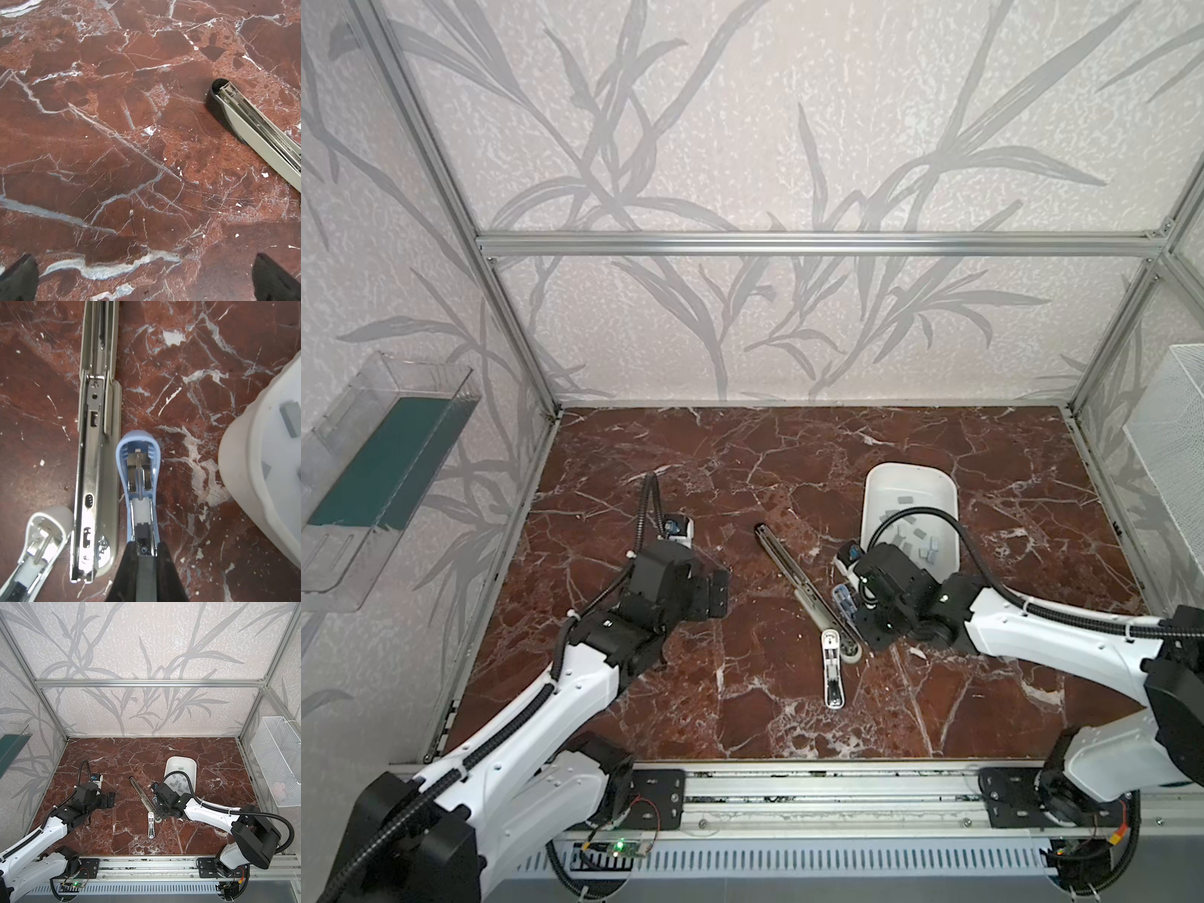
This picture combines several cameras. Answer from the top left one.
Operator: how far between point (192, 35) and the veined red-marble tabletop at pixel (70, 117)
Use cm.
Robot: 18.1
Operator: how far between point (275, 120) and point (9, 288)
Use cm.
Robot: 26.4
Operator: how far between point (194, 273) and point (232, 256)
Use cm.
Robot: 3.7
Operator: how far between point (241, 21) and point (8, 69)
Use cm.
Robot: 29.7
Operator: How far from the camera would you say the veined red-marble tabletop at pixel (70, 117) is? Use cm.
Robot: 22.9
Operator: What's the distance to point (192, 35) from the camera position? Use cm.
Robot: 27.6
